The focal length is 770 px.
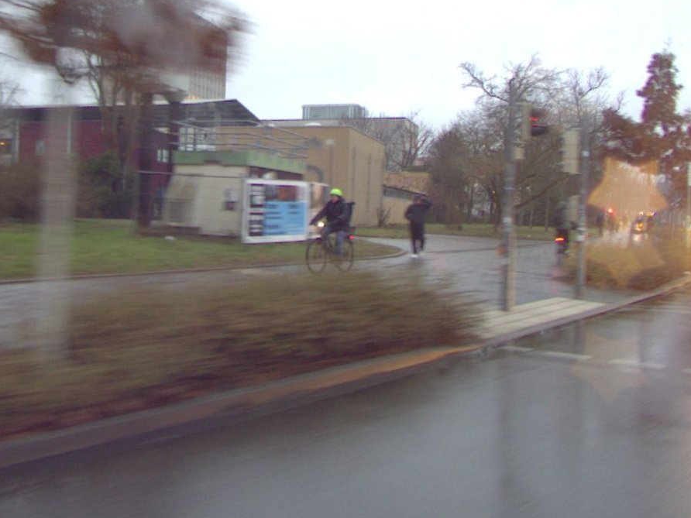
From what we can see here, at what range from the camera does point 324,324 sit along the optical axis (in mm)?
7326

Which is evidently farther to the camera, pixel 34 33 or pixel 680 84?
pixel 680 84

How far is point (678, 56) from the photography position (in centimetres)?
2135

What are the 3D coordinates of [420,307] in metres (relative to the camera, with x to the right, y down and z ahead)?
(0.78, 0.50, 8.80)

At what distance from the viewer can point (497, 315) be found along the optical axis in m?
11.9

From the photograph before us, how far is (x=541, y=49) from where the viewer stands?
179 feet

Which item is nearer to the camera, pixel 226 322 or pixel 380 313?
pixel 226 322

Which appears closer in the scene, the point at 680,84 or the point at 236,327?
the point at 236,327

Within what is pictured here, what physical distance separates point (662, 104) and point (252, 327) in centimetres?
1680

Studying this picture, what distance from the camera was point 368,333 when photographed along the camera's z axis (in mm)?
7892

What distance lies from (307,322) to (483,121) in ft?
114

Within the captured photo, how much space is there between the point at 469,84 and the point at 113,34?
184 feet

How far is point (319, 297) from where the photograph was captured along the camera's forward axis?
777 cm

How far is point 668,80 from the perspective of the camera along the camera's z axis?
70.5 feet

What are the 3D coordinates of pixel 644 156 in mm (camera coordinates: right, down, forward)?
(7284, -2517, 21032)

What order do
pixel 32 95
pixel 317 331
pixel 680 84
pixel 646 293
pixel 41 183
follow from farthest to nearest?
pixel 41 183 > pixel 32 95 > pixel 680 84 > pixel 646 293 > pixel 317 331

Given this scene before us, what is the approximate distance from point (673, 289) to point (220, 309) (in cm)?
1407

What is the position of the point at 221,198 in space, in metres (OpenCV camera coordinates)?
(-3.70, -1.72, 22.67)

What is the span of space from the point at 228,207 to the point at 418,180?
62.3m

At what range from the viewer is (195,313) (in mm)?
6857

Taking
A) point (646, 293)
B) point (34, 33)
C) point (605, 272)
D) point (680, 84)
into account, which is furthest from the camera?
point (680, 84)

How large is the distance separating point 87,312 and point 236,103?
6501cm

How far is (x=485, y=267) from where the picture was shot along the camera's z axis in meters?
19.6
